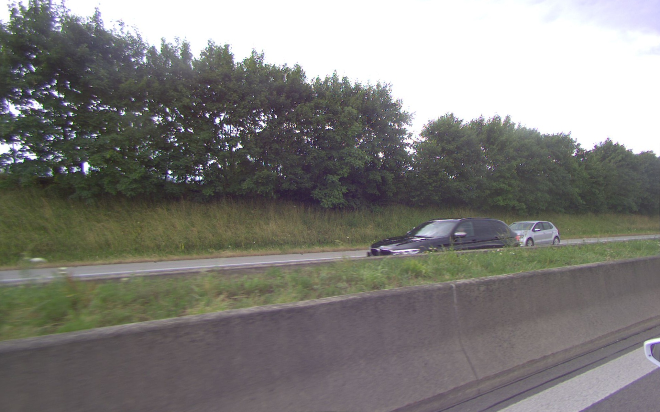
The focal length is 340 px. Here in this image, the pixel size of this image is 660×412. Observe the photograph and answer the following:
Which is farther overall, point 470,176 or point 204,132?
point 470,176

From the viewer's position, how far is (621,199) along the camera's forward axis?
1859 inches

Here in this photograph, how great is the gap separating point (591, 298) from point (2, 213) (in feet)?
71.0

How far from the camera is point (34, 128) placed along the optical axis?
51.6 ft

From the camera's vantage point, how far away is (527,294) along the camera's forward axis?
3556 millimetres

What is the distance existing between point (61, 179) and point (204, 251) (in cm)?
942

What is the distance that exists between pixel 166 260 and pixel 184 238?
5.11 metres

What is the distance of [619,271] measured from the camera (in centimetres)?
475

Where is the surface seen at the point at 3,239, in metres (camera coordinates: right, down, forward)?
(-13.69, 1.25, 14.10)

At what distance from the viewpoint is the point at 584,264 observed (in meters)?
4.27

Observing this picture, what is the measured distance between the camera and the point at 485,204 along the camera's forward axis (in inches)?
1433

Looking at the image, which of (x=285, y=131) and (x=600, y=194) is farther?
(x=600, y=194)

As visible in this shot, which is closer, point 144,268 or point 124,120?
point 144,268

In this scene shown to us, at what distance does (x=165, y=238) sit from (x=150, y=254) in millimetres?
3812

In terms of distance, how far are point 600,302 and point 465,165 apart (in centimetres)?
2801

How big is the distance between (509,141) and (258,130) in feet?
88.7

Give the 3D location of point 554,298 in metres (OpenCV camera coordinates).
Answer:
(2.51, 0.98, 3.84)

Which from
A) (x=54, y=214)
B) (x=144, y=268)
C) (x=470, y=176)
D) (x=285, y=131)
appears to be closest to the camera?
(x=144, y=268)

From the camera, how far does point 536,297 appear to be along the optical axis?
3.67 m

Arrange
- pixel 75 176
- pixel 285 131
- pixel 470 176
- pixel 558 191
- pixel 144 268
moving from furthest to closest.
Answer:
pixel 558 191, pixel 470 176, pixel 285 131, pixel 75 176, pixel 144 268

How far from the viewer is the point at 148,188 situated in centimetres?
1810

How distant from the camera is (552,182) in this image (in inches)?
1618

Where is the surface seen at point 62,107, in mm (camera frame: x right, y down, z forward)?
(-13400, -4824, 16759)
